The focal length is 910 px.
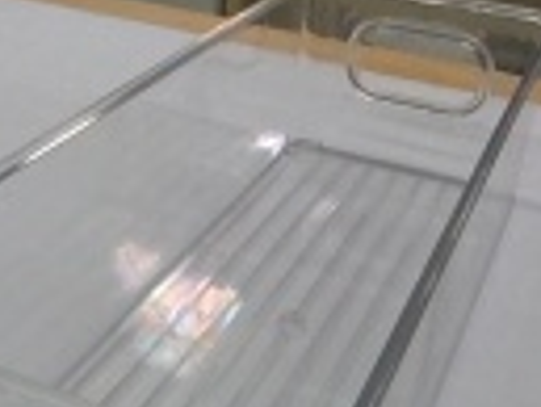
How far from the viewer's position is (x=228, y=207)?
13.22 inches

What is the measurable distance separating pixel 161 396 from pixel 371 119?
6.65 inches

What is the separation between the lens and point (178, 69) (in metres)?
0.269

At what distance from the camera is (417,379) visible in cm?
18.8

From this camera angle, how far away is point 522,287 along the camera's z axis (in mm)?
307

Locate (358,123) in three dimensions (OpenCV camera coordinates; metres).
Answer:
(0.036, -0.033, 0.375)

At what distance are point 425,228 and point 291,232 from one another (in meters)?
0.050

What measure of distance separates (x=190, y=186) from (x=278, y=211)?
0.046 m

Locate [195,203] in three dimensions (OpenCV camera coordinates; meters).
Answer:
(-0.026, 0.000, 0.310)

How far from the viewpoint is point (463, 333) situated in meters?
0.281

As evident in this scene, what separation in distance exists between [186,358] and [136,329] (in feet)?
0.065

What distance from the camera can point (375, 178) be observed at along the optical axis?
1.198 feet

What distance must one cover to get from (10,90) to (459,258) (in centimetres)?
28.4

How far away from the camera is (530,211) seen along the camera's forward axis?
1.162 ft

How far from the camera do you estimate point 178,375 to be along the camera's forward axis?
25.3 centimetres

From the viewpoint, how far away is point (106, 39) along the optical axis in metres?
0.492

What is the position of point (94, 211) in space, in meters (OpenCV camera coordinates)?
(-0.047, 0.002, 0.244)
